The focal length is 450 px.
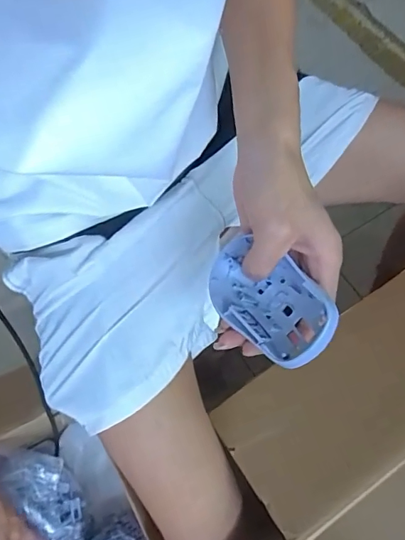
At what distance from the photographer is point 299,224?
29.7cm

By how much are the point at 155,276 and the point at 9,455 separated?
11.26 inches

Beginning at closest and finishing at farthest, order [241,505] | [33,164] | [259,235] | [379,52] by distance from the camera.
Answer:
1. [259,235]
2. [33,164]
3. [241,505]
4. [379,52]

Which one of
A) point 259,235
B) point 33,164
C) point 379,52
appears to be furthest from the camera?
point 379,52

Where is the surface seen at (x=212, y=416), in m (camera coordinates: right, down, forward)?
(0.010, 0.156, 0.465)

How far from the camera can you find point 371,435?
372mm

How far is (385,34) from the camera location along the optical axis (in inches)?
50.71

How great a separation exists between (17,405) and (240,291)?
58.1cm

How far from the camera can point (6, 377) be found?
2.538ft

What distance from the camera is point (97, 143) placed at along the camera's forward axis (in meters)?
0.34

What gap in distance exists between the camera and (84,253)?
1.393 ft

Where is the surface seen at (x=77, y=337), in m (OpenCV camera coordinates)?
(-0.117, 0.065, 0.430)

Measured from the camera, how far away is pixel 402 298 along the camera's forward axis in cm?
59.2

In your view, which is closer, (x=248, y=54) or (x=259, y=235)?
(x=259, y=235)

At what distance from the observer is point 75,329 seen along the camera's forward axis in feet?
1.42

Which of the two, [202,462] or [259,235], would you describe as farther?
[202,462]

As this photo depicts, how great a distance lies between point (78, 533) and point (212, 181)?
461 mm

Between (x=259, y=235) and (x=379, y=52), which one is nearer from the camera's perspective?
(x=259, y=235)

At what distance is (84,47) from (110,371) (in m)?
0.26

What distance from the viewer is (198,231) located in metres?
0.47

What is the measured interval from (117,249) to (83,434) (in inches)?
13.92

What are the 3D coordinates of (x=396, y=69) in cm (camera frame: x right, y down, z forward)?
(55.4, -56.8, 128.4)

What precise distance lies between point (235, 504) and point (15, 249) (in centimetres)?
33.4
